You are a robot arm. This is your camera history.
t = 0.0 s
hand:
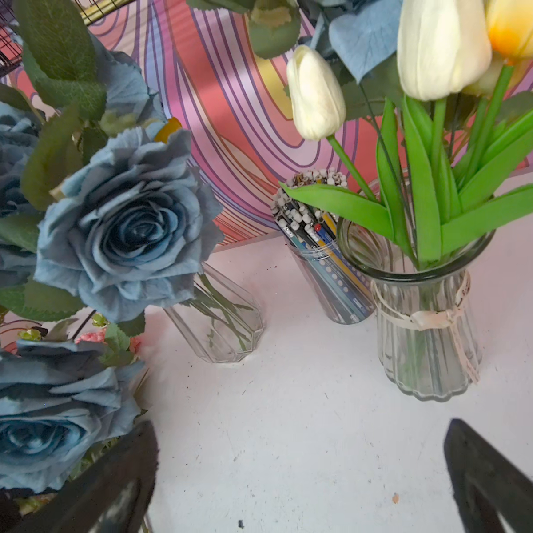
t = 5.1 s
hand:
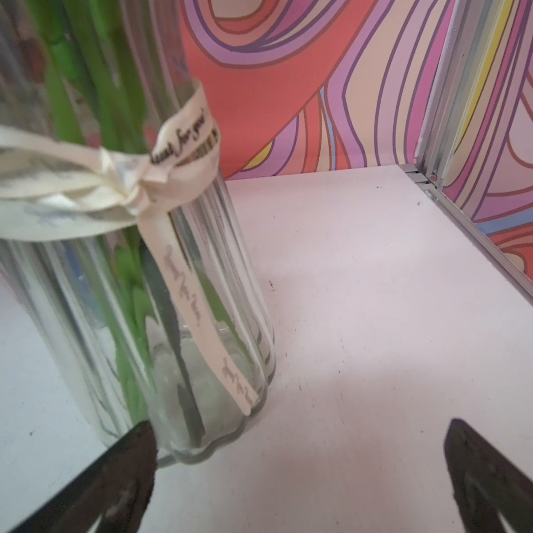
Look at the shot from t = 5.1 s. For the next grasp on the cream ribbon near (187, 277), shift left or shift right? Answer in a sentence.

That's left.

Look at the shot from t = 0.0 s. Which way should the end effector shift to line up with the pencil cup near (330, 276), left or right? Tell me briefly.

The pencil cup near (330, 276)? right.

